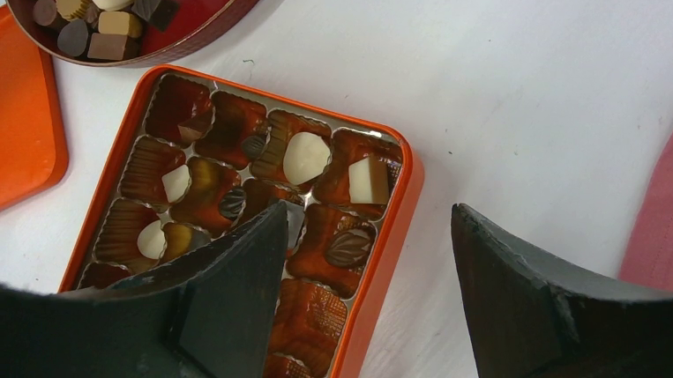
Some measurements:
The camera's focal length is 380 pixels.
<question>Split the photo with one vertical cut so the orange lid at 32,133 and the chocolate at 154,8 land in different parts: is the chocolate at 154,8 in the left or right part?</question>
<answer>right</answer>
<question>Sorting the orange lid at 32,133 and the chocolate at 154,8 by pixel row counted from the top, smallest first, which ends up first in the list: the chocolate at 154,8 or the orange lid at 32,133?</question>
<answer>the chocolate</answer>
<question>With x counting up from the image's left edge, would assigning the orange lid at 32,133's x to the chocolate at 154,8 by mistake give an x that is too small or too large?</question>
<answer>too small</answer>
